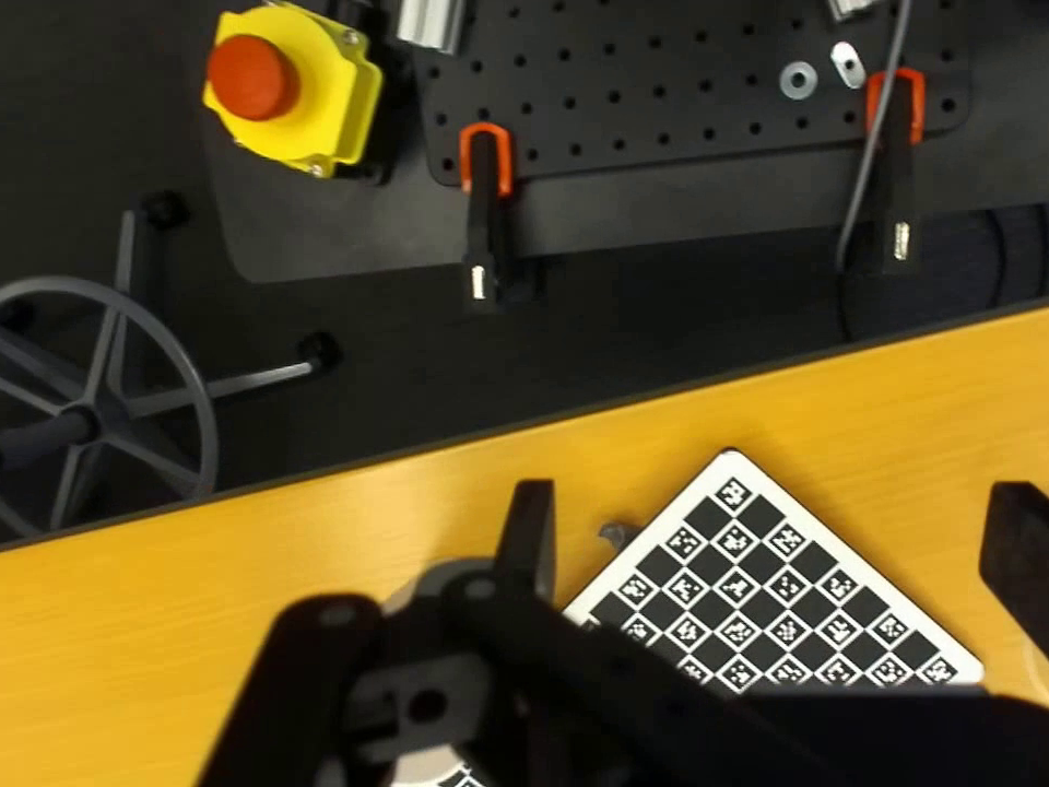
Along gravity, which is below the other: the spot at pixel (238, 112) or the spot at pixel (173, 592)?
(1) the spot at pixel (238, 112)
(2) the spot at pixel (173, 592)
(2)
